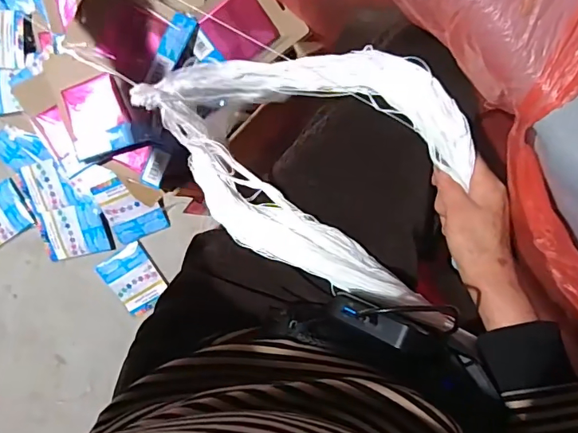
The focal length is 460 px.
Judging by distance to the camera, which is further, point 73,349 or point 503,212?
point 73,349

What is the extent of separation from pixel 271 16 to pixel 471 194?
1.234 ft

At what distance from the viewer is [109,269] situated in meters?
1.023

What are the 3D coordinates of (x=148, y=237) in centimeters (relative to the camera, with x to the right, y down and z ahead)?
(-31.5, 4.7, 102.6)

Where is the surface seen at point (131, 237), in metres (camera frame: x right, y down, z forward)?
(-0.350, 0.047, 1.016)

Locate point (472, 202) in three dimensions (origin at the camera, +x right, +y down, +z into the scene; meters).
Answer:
(0.165, -0.013, 0.429)

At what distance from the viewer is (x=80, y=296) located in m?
1.070

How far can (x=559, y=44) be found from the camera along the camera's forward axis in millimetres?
279

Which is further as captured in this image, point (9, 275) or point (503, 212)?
point (9, 275)

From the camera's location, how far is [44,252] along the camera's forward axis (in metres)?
1.037

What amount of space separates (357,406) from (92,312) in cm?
93.5

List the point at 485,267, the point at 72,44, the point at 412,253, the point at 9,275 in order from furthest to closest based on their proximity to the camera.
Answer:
the point at 9,275, the point at 72,44, the point at 412,253, the point at 485,267

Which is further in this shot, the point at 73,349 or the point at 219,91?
the point at 73,349

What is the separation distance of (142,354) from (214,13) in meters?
0.441

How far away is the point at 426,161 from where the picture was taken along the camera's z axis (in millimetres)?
433

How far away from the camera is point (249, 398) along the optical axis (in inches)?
11.97

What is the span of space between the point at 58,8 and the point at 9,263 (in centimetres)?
65.5

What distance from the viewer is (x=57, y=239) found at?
3.328 ft

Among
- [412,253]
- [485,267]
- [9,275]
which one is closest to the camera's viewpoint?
[485,267]

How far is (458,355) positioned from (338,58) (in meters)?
0.296

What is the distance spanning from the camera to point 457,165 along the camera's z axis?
0.433m

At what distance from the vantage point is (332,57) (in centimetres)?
45.9

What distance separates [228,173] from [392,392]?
25.4 cm
